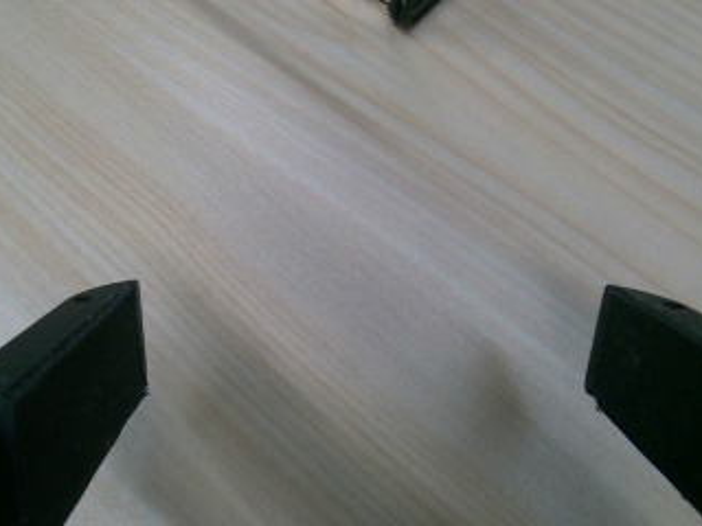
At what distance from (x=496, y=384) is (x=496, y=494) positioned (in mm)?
25

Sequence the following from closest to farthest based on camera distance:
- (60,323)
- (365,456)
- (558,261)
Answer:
(60,323) → (365,456) → (558,261)

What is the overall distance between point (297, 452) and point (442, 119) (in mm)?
99

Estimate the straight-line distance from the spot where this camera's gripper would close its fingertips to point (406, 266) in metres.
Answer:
0.020

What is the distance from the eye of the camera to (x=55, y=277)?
0.116 meters

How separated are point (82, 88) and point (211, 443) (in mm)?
107

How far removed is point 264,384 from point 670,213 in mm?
121

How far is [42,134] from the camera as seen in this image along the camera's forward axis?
5.03 inches

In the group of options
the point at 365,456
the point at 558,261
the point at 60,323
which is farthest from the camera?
the point at 558,261

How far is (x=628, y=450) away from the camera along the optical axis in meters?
0.118

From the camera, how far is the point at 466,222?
13.2cm

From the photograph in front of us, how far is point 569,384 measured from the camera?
12.2 centimetres

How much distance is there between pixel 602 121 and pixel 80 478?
6.20 inches

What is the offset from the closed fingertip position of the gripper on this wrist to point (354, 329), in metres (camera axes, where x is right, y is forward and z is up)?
(0.000, 0.007, -0.010)

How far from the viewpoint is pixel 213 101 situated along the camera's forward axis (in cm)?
13.6

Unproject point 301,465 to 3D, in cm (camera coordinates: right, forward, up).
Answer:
(-1.1, 10.9, -4.7)

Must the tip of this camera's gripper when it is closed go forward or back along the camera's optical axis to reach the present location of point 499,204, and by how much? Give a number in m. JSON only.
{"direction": "forward", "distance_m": 0.022}

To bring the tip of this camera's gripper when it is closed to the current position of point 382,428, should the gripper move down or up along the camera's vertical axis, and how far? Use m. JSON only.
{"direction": "down", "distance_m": 0.033}

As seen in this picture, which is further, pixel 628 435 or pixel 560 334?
pixel 560 334

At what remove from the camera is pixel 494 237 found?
0.131 meters

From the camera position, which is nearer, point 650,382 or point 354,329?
point 650,382

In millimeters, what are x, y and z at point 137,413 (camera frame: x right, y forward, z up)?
(-50, 109, -35)

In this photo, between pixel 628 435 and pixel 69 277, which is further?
pixel 69 277

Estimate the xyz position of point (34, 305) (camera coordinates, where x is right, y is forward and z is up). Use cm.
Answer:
(-7.9, 11.3, -1.1)

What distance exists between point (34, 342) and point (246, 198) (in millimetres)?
74

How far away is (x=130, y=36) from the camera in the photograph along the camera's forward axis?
0.140 m

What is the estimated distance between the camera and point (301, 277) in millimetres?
123
